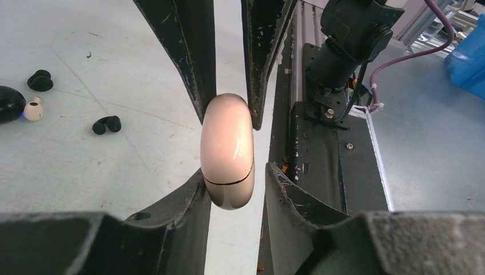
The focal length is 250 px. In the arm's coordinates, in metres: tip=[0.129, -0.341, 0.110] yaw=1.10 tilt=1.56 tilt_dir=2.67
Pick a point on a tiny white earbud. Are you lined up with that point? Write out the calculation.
Tiny white earbud: at (34, 109)
Spot straight below the gripper: (212, 225)
Offset right in the image ≈ -0.183 m
Offset up in the image ≈ 0.089 m
Image right, in the arm's axes = (cos(yaw), sin(yaw)) = (cos(1.10), sin(1.10)) = (0.454, 0.891)
Image up, in the arm's axes = (-sin(yaw), cos(yaw)) = (-0.891, 0.454)
Move = offset right × image right + offset up × image up = -0.183 × (0.454, 0.891) + 0.089 × (-0.891, 0.454) = (-0.162, -0.123) m
New position = tip + move = (0.129, -0.341) + (-0.162, -0.123) = (-0.033, -0.464) m
Distance to move = √((-0.162)² + (-0.123)²) = 0.203 m
Lined up (within 0.02 m)? 0.203 ≥ 0.02, so no
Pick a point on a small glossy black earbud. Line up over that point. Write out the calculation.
Small glossy black earbud: at (108, 122)
Spot straight below the gripper: (212, 225)
Offset right in the image ≈ -0.116 m
Offset up in the image ≈ 0.090 m
Image right, in the arm's axes = (cos(yaw), sin(yaw)) = (cos(1.10), sin(1.10)) = (0.454, 0.891)
Image up, in the arm's axes = (-sin(yaw), cos(yaw)) = (-0.891, 0.454)
Move = offset right × image right + offset up × image up = -0.116 × (0.454, 0.891) + 0.090 × (-0.891, 0.454) = (-0.133, -0.062) m
New position = tip + move = (0.129, -0.341) + (-0.133, -0.062) = (-0.004, -0.403) m
Distance to move = √((-0.133)² + (-0.062)²) = 0.147 m
Lined up to begin with (within 0.02 m)? 0.147 ≥ 0.02, so no
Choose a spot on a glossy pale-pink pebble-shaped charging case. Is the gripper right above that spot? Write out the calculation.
Glossy pale-pink pebble-shaped charging case: at (226, 143)
Spot straight below the gripper: (212, 225)
Offset right in the image ≈ -0.017 m, after correcting for the viewing angle (in raw pixels, the point is right of the landing spot)
Offset up in the image ≈ -0.020 m, after correcting for the viewing angle (in raw pixels, the point is above the landing spot)
Image right, in the arm's axes = (cos(yaw), sin(yaw)) = (cos(1.10), sin(1.10)) = (0.454, 0.891)
Image up, in the arm's axes = (-sin(yaw), cos(yaw)) = (-0.891, 0.454)
Move = offset right × image right + offset up × image up = -0.017 × (0.454, 0.891) + (-0.020) × (-0.891, 0.454) = (0.010, -0.024) m
New position = tip + move = (0.129, -0.341) + (0.010, -0.024) = (0.139, -0.365) m
Distance to move = √(0.010² + (-0.024)²) = 0.026 m
Lined up (within 0.02 m)? 0.026 ≥ 0.02, so no
